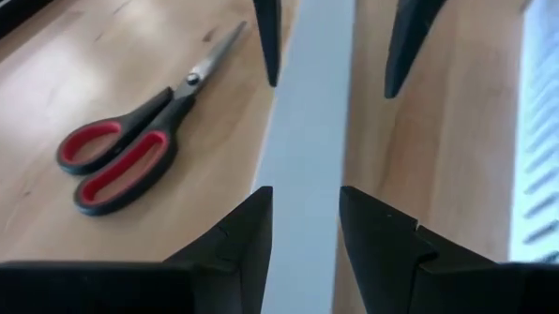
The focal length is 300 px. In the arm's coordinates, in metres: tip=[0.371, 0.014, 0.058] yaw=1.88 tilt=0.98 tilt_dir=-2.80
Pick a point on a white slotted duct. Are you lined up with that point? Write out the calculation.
White slotted duct: pixel (542, 238)
Where the gripper would land if lowered straight down: (303, 254)
Error right in the picture ≈ 0.112 m
Error up in the picture ≈ -0.001 m
Picture right, in the arm's axes = (cos(yaw), sin(yaw)) = (cos(1.88), sin(1.88)) = (-0.304, 0.953)
Picture up, in the arm's axes = (-sin(yaw), cos(yaw)) = (-0.953, -0.304)
Move = error right * picture right + error up * picture up = 0.112 * (-0.304, 0.953) + (-0.001) * (-0.953, -0.304) = (-0.033, 0.107) m
Goal = tip + move = (0.371, 0.014) + (-0.033, 0.107) = (0.338, 0.121) m
Length of the move = sqrt((-0.033)^2 + 0.107^2) = 0.112 m
Lined up (within 0.02 m)? 0.112 >= 0.02, so no
